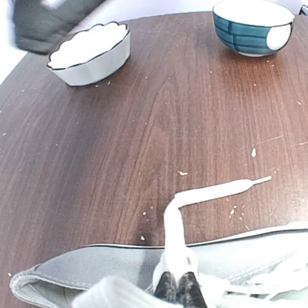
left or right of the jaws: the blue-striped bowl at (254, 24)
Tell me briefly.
Right.
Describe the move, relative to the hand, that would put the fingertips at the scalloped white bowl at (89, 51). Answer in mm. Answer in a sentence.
150 mm to the left, 126 mm up and 317 mm forward to get there.
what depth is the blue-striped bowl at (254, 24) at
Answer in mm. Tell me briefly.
221 mm or so.
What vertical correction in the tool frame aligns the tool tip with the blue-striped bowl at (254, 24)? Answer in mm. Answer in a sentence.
Offset is 147 mm up.
